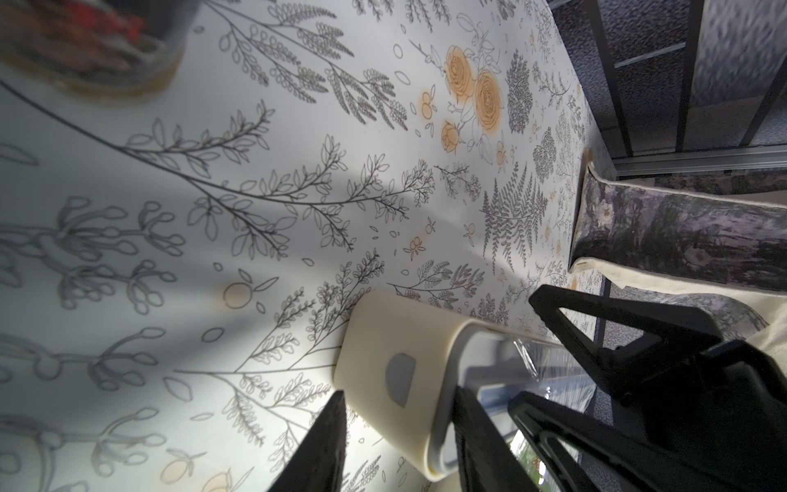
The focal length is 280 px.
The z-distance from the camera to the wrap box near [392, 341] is 11.1cm.
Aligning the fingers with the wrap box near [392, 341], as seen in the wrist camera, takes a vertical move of 0.5cm up.
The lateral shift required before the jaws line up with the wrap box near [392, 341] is 0.2cm left.
